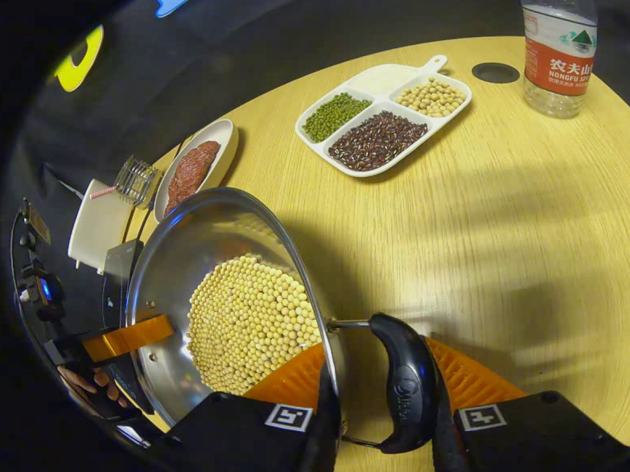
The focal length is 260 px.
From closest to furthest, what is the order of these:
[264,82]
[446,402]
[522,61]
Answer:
[446,402] → [522,61] → [264,82]

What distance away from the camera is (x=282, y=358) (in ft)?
0.599

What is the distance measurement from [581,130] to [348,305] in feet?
0.869

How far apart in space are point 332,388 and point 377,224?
0.439 ft

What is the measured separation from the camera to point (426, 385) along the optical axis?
0.075m

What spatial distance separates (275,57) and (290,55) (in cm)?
2.7

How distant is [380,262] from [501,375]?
0.119 meters

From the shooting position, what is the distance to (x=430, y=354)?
87 mm

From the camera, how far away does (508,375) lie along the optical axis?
0.098m

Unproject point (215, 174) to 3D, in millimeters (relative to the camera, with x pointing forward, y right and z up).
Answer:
(316, -136, 88)

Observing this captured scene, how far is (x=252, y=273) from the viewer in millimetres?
233

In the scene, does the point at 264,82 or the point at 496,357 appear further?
the point at 264,82

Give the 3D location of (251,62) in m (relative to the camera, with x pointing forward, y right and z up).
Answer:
(0.365, -0.145, 0.350)

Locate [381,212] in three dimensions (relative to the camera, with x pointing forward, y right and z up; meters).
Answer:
(0.190, 0.050, 0.020)

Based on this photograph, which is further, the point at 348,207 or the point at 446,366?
the point at 348,207

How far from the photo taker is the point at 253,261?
0.773ft

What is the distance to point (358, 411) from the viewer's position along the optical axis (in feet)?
0.450

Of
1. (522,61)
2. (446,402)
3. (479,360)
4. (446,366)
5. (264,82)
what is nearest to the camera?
(446,402)

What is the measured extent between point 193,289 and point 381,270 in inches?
8.50

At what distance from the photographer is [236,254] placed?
24.6 centimetres

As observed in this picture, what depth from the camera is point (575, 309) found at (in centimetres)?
8.7

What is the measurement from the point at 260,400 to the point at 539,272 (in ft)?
0.552

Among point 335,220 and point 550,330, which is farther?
point 335,220
